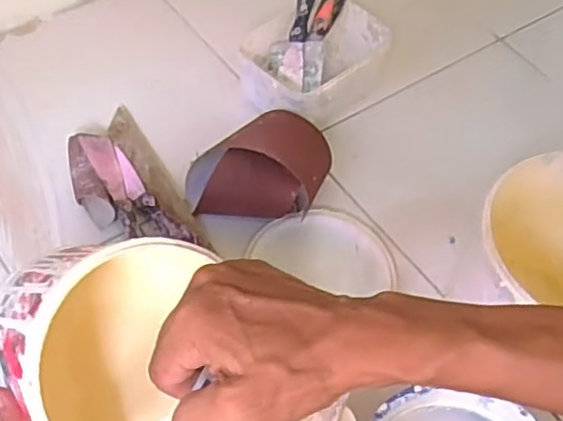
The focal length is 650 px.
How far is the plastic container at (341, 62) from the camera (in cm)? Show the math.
Edge pixels: (240, 46), (391, 46)
True size ~ 21.1 cm
Size in the image = 391 - 240 = 151 px
Distance = focal length * true size / size in the image = 650 * 21.1 / 151 = 90.8 cm
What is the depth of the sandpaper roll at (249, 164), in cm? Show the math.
Edge pixels: (189, 166), (331, 166)
True size ~ 17.4 cm
Size in the image = 331 - 189 = 142 px
Distance = focal length * true size / size in the image = 650 * 17.4 / 142 = 79.6 cm
